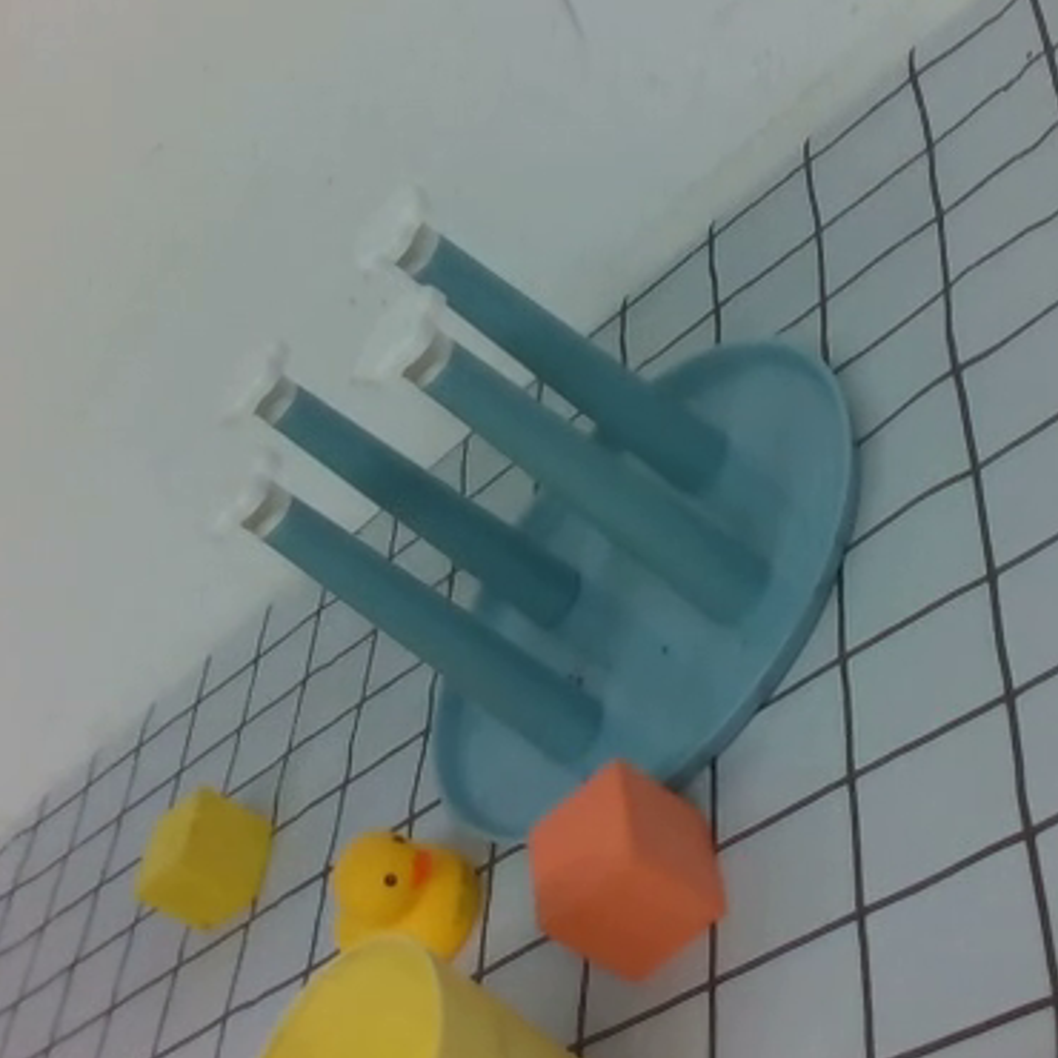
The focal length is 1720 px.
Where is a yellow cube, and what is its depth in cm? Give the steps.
Location: (210, 844)
Opposite edges: (177, 917), (235, 801)
Span in pixels = √((235 − 177)² + (917 − 801)²) = 130 px
Actual span ≈ 4.6 cm
Distance = focal length × actual span ÷ span in pixels = 1720 × 4.6 ÷ 130 = 60.9 cm
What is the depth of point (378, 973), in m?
0.41
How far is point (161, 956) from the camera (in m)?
0.68
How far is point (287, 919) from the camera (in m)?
0.61
